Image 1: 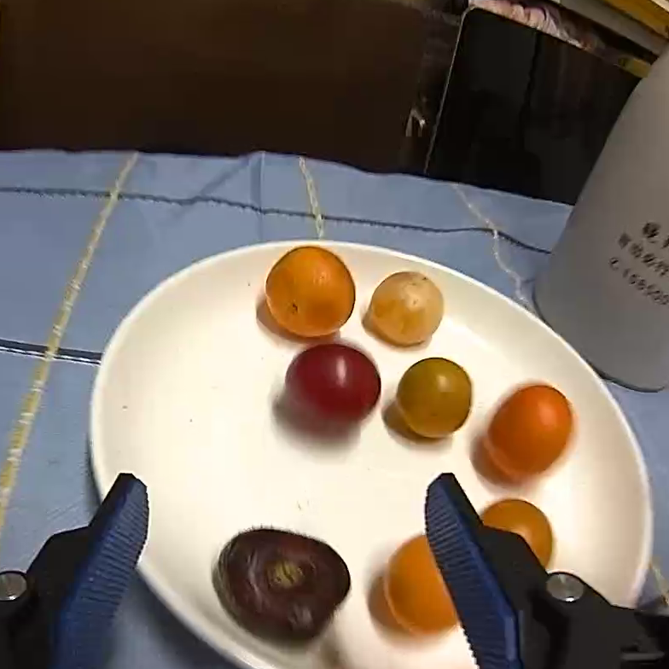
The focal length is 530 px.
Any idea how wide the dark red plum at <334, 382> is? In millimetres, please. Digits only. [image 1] 40
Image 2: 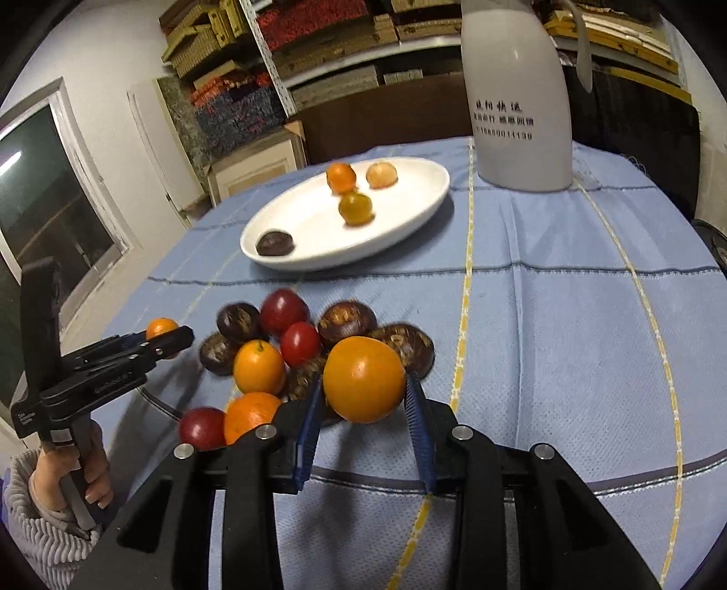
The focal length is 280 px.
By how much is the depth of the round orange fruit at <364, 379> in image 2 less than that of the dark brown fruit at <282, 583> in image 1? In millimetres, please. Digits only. 44
